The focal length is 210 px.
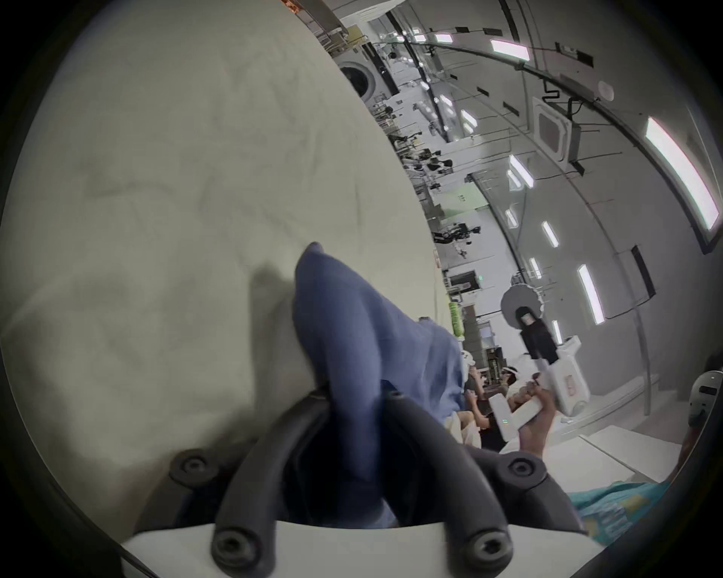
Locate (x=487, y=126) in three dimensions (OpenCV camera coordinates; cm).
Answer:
(450.3, -588.0, 529.9)

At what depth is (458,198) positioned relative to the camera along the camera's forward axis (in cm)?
513.0

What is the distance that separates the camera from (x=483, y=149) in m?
5.381

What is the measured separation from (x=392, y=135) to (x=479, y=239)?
5.318 metres

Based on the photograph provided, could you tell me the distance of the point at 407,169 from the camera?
452.8 centimetres

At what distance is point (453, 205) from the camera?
5.110 m

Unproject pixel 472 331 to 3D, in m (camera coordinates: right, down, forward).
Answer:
(1.940, 0.738, 3.401)

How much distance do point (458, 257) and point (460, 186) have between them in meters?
2.265

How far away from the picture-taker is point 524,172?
381.7cm

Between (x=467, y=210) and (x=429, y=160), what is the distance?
1.647m

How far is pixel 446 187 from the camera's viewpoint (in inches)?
259.14

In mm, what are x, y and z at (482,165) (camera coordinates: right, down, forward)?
(4217, -4358, 5893)

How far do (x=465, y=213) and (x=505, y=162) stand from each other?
366.1 cm

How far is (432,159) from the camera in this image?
454.5 cm

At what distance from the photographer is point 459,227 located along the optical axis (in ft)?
14.086

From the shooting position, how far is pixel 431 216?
5572 mm
